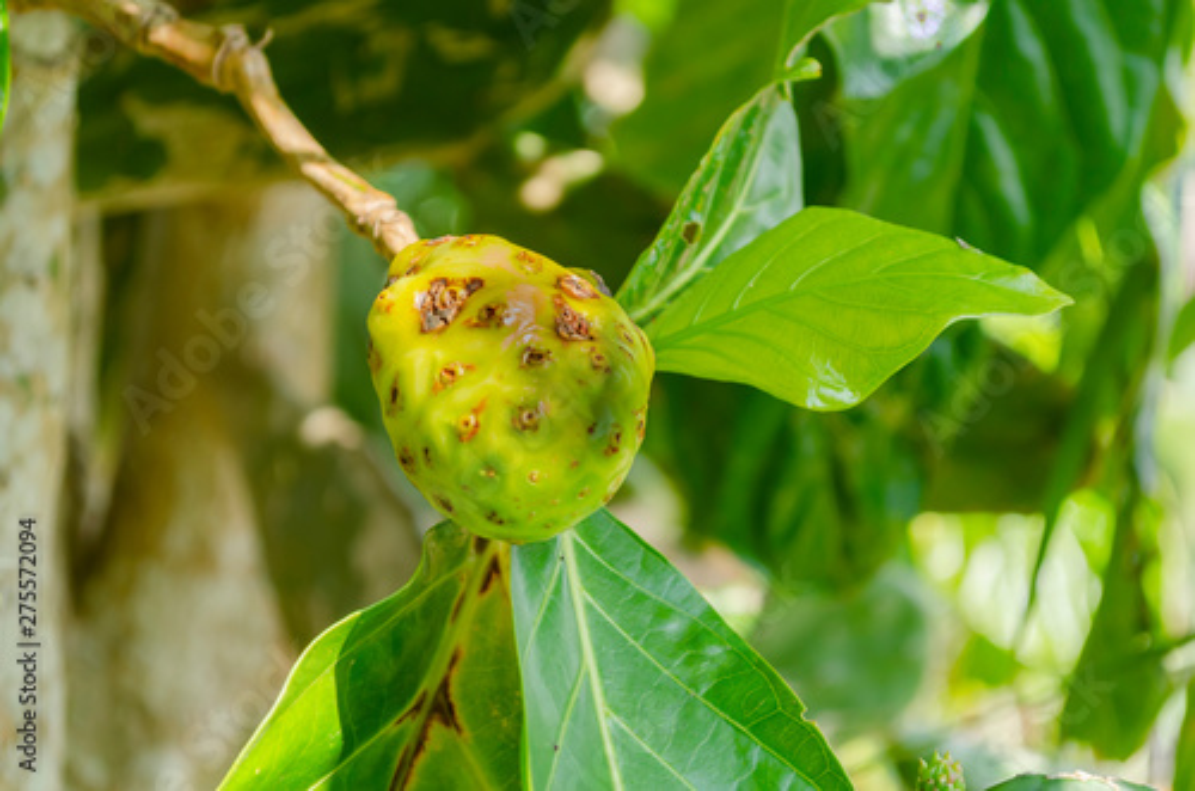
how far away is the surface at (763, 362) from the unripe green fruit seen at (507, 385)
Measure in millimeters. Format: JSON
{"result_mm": 75}
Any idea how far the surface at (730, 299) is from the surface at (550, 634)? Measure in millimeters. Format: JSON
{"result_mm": 93}
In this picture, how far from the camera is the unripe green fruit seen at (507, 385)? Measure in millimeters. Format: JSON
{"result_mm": 383}
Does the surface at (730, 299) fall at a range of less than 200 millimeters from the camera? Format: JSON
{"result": false}
